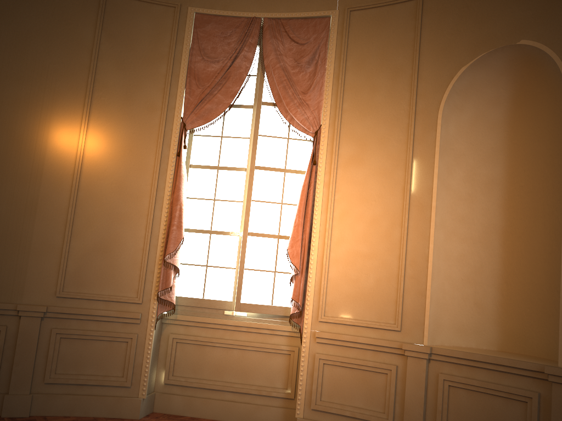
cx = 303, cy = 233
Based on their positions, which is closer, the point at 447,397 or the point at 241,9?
the point at 447,397

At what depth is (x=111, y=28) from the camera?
4440mm

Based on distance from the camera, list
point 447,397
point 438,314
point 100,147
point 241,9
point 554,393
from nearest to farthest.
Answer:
1. point 554,393
2. point 447,397
3. point 438,314
4. point 100,147
5. point 241,9

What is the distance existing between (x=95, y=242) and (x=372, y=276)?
240 centimetres

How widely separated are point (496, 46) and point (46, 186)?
3.81 metres

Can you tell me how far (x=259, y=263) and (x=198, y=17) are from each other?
2.41m

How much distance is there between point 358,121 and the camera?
4205mm

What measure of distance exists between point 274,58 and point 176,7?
1053 mm

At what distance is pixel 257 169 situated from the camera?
4.50 metres

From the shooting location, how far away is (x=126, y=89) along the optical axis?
4425 millimetres

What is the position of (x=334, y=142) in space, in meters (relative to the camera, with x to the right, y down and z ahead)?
(0.27, -0.79, 4.23)

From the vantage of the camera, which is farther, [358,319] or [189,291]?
[189,291]

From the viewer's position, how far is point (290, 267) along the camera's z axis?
174 inches

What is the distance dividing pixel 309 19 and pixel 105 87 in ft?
6.44

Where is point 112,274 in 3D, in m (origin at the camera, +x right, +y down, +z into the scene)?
(-1.66, 0.37, 4.25)

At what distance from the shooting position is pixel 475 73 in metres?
3.85

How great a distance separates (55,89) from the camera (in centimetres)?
424

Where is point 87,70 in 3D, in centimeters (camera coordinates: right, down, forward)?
(-193, -145, 434)

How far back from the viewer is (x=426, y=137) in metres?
3.89

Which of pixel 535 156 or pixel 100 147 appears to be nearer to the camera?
pixel 535 156

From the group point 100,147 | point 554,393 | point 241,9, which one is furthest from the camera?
point 241,9

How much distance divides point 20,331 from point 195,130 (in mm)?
2326

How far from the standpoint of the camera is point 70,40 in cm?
431
